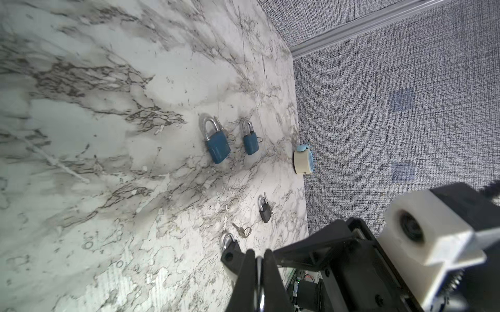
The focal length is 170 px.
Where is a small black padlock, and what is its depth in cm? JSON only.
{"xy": [266, 210], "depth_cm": 38.1}
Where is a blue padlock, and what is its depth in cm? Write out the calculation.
Location: (217, 145)
Edges: (207, 116), (223, 159)
Apparent span = sqrt((223 - 207)**2 + (159 - 116)**2) = 46 px
Physical span ~ 6.5 cm
Distance = focal length * physical span / apparent span = 170 * 6.5 / 46 = 24.0 cm
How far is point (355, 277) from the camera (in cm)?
15.8
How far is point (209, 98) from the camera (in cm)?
26.8
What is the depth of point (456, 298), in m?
0.153
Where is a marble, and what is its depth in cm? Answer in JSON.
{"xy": [120, 203], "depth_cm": 15.7}
